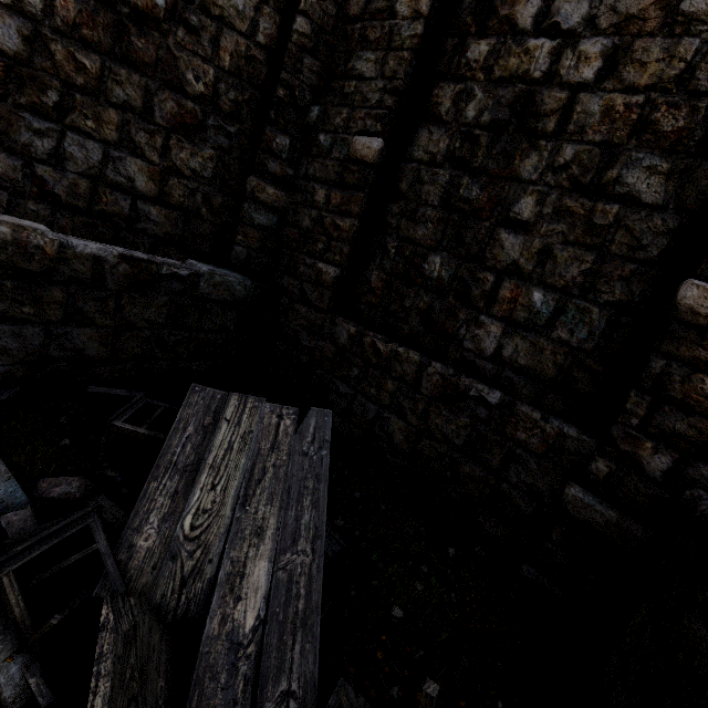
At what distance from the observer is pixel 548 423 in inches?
139

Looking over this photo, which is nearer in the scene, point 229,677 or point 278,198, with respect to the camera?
point 229,677

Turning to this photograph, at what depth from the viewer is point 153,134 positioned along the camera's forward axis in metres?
4.67

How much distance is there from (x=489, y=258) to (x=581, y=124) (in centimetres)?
150

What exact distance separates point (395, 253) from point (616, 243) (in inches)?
92.7

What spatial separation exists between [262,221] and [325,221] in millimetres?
1008

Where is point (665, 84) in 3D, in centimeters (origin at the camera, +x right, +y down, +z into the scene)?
(282, -244, 321)

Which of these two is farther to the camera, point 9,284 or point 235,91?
point 235,91

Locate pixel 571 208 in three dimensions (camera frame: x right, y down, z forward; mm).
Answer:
(2214, -1482, 3605)

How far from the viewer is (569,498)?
129 inches

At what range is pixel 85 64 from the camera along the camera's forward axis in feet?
13.9

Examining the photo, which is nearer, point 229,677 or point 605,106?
point 229,677

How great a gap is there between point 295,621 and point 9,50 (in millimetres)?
6482

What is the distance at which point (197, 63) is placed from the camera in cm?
455

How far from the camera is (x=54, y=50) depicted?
161 inches

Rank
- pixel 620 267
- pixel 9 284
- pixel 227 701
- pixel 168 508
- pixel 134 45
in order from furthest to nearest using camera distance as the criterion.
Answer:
pixel 134 45 > pixel 620 267 > pixel 9 284 > pixel 168 508 > pixel 227 701

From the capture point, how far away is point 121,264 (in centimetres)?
363

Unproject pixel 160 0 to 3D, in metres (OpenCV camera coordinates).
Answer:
(-2.31, -4.23, 4.24)

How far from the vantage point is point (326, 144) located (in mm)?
4852

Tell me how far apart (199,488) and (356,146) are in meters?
4.29

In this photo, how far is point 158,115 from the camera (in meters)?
4.62

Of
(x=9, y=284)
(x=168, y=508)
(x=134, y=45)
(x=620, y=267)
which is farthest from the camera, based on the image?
(x=134, y=45)

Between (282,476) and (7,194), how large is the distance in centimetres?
497
